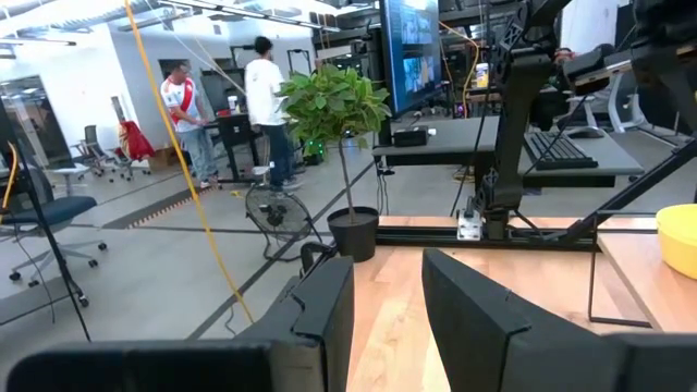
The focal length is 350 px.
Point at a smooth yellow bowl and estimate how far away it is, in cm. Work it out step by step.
Location: (676, 218)
Edges: (676, 206), (676, 270)
Apparent size = 270 - 206 = 64 px
True size ≈ 7.4 cm
Distance = focal length * true size / apparent size = 350 * 7.4 / 64 = 40.5 cm
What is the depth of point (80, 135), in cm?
522.3
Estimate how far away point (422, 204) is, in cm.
310.1
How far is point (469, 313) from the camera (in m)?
0.072
